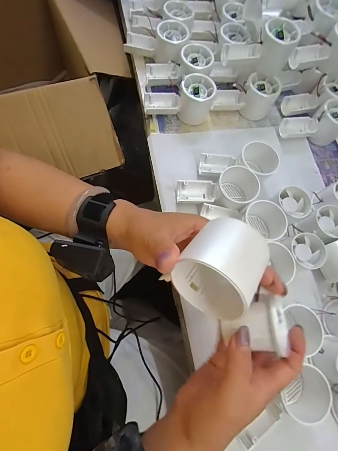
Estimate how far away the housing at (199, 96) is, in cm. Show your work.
Edge pixels: (196, 73), (196, 125)
True size ~ 8.9 cm
Apparent size = 125 - 73 = 52 px
Focal length ~ 250 px
Depth = focal length * true size / apparent size = 250 * 8.9 / 52 = 42.8 cm
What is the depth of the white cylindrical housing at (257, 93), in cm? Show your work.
Edge pixels: (263, 74), (251, 121)
True size ~ 8.5 cm
Apparent size = sqrt((263 - 251)**2 + (121 - 74)**2) = 49 px
Depth = focal length * true size / apparent size = 250 * 8.5 / 49 = 43.4 cm
